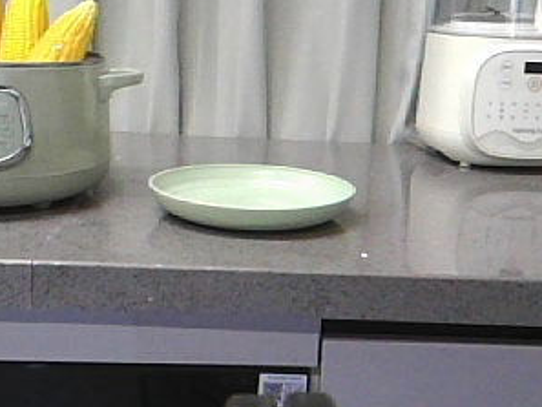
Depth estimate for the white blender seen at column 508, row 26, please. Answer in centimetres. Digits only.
114.0
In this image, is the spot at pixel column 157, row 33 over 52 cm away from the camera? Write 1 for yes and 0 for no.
1
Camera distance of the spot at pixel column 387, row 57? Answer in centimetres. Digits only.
132.3
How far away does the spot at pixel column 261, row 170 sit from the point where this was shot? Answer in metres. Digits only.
0.954
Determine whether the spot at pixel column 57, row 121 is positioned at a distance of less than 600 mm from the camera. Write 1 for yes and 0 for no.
0
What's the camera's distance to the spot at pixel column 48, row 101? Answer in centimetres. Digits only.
81.2
